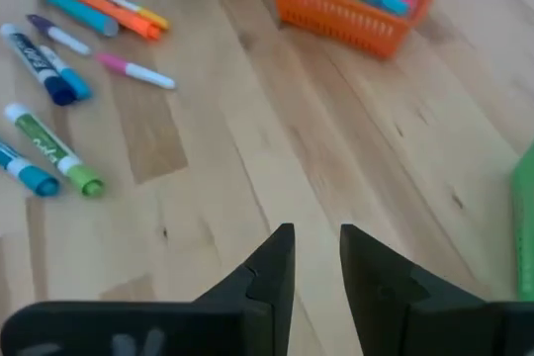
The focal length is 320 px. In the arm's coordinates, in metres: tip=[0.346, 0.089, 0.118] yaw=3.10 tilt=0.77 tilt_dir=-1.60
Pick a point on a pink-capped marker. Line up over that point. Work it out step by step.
Pink-capped marker: pixel (113, 62)
Spot straight below the gripper: (304, 278)
Error right in the picture: about -0.182 m
Error up in the picture: about 0.198 m
Picture right, in the arm's axes = (cos(yaw), sin(yaw)) = (cos(3.10), sin(3.10)) = (-0.999, 0.042)
Picture up, in the arm's axes = (-sin(yaw), cos(yaw)) = (-0.042, -0.999)
Move = error right * picture right + error up * picture up = -0.182 * (-0.999, 0.042) + 0.198 * (-0.042, -0.999) = (0.174, -0.205) m
New position = tip + move = (0.346, 0.089) + (0.174, -0.205) = (0.520, -0.116) m
Distance to move = sqrt(0.174^2 + (-0.205)^2) = 0.269 m
Lined up already (within 0.02 m)? 0.269 >= 0.02, so no
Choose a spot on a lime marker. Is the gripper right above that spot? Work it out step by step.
Lime marker: pixel (84, 178)
Spot straight below the gripper: (304, 278)
Error right in the picture: about -0.172 m
Error up in the picture: about 0.072 m
Picture right, in the arm's axes = (cos(yaw), sin(yaw)) = (cos(3.10), sin(3.10)) = (-0.999, 0.042)
Picture up, in the arm's axes = (-sin(yaw), cos(yaw)) = (-0.042, -0.999)
Move = error right * picture right + error up * picture up = -0.172 * (-0.999, 0.042) + 0.072 * (-0.042, -0.999) = (0.169, -0.079) m
New position = tip + move = (0.346, 0.089) + (0.169, -0.079) = (0.515, 0.010) m
Distance to move = sqrt(0.169^2 + (-0.079)^2) = 0.187 m
Lined up (within 0.02 m)? 0.187 >= 0.02, so no
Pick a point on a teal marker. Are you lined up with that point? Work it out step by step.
Teal marker: pixel (41, 182)
Spot straight below the gripper: (304, 278)
Error right in the picture: about -0.206 m
Error up in the picture: about 0.068 m
Picture right, in the arm's axes = (cos(yaw), sin(yaw)) = (cos(3.10), sin(3.10)) = (-0.999, 0.042)
Picture up, in the arm's axes = (-sin(yaw), cos(yaw)) = (-0.042, -0.999)
Move = error right * picture right + error up * picture up = -0.206 * (-0.999, 0.042) + 0.068 * (-0.042, -0.999) = (0.203, -0.077) m
New position = tip + move = (0.346, 0.089) + (0.203, -0.077) = (0.549, 0.012) m
Distance to move = sqrt(0.203^2 + (-0.077)^2) = 0.217 m
Lined up (within 0.02 m)? 0.217 >= 0.02, so no
